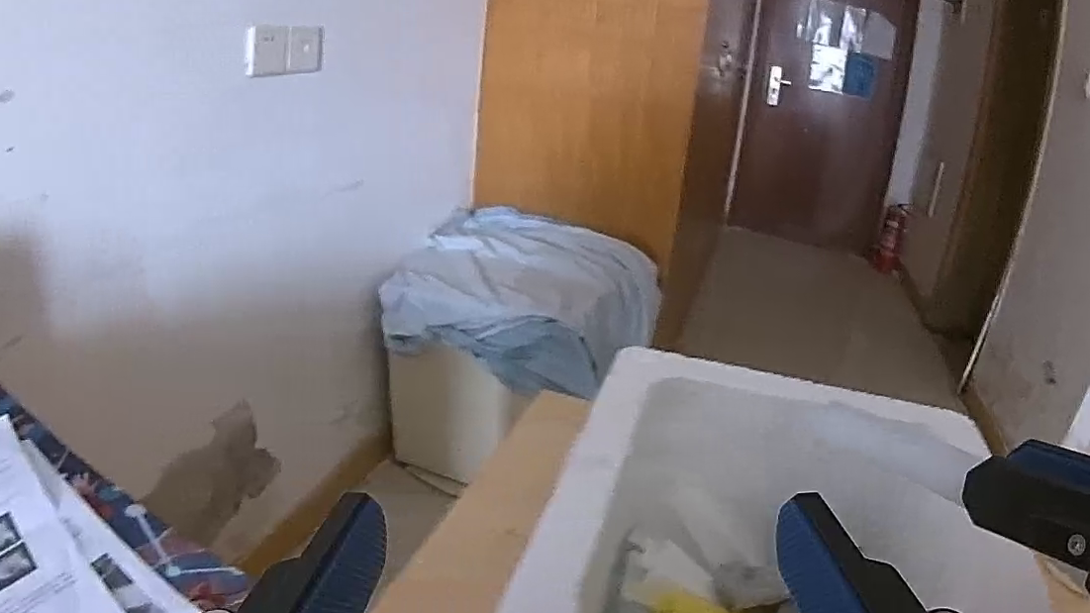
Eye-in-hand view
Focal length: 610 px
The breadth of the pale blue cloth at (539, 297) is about 0.6m.
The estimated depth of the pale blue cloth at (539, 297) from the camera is 1.3m.
